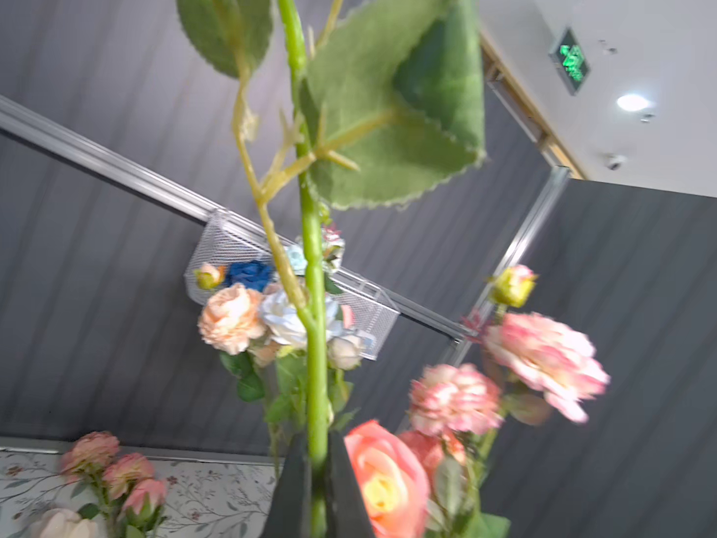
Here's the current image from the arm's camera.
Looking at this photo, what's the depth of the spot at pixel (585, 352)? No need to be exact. The spot at pixel (585, 352) has a depth from the camera of 24 centimetres.
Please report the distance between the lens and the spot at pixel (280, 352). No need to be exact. In camera coordinates, the spot at pixel (280, 352) has a depth of 31 centimetres.
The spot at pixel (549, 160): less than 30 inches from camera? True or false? False
